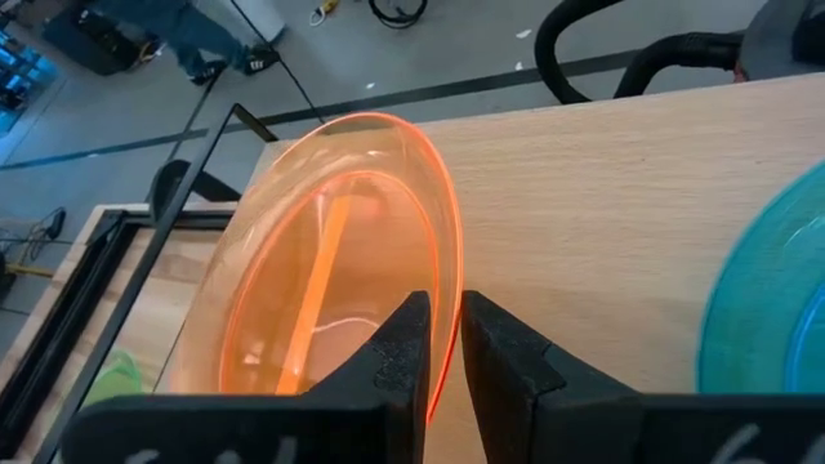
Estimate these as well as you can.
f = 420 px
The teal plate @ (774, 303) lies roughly 8 centimetres from the fingertips.
